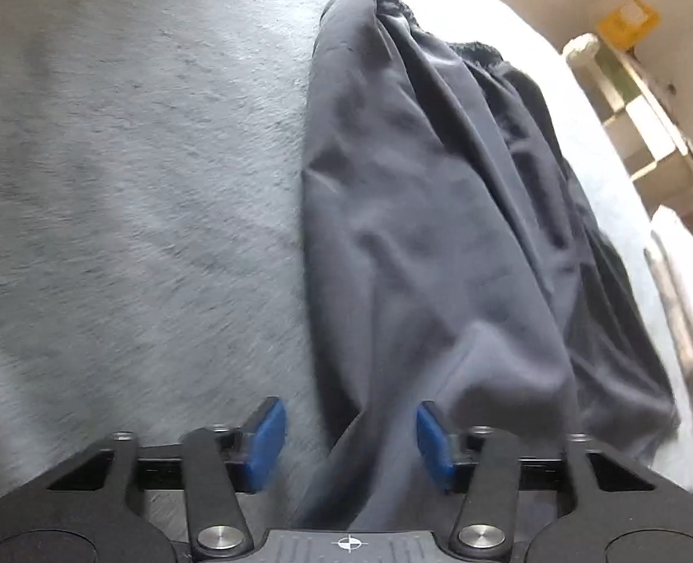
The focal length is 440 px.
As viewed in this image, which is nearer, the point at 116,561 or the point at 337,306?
the point at 116,561

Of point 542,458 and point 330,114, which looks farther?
point 330,114

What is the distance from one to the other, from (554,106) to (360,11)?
0.438 m

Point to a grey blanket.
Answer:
(85, 185)

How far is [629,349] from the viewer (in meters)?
0.351

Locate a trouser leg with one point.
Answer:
(409,243)

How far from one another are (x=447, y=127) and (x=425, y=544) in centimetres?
26.6

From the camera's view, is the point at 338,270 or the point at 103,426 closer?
the point at 103,426

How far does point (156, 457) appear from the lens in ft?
0.274

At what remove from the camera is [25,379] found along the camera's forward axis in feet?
0.387

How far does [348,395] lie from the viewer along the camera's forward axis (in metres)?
0.166

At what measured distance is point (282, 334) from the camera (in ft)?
0.595

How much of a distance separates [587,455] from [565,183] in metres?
0.311

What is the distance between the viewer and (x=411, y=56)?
0.291 metres

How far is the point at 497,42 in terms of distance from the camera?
1.826ft

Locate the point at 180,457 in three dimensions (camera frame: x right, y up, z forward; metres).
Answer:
(-0.036, -0.038, 0.084)

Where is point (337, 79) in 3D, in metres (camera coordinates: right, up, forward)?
(-0.006, 0.124, 0.247)

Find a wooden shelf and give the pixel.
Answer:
(639,114)

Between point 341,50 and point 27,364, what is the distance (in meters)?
0.252

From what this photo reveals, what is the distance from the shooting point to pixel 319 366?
18.0 centimetres
